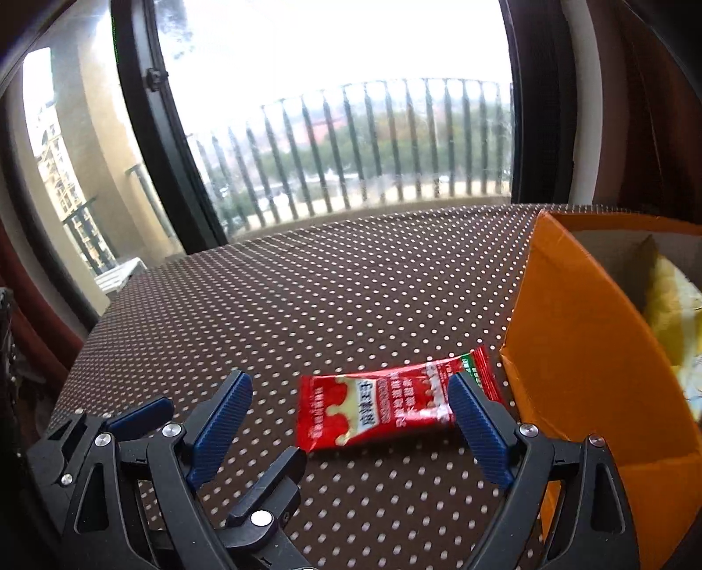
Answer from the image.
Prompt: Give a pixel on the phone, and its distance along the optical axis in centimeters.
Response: Not found.

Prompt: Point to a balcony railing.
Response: column 373, row 145

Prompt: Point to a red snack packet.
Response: column 373, row 407

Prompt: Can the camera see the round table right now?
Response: Yes.

